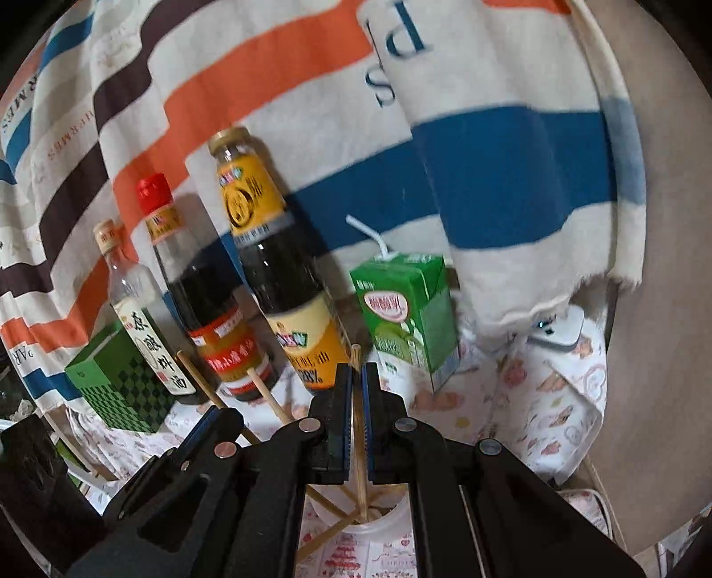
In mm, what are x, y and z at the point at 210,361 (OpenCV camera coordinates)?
(-151, 64, 250)

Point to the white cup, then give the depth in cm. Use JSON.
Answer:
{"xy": [392, 522], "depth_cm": 16.5}

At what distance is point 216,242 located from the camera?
0.845 ft

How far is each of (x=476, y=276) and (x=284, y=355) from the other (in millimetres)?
266

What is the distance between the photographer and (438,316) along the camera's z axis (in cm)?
19.3

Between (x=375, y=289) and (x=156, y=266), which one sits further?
(x=156, y=266)

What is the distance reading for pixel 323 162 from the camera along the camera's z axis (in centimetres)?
19.4

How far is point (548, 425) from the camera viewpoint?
0.24 metres

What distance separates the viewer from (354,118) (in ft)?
0.58

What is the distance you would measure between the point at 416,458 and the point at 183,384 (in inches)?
12.56

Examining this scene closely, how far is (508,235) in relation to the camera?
0.11 m

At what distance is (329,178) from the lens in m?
0.20

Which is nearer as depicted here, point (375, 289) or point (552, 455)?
point (375, 289)

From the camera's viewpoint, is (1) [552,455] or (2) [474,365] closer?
(2) [474,365]

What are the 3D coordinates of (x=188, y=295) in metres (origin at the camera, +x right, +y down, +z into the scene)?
(-0.161, -0.005, 0.228)

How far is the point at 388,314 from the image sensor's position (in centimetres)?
20.9

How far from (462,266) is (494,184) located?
0.05 metres

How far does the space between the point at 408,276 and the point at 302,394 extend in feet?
0.55
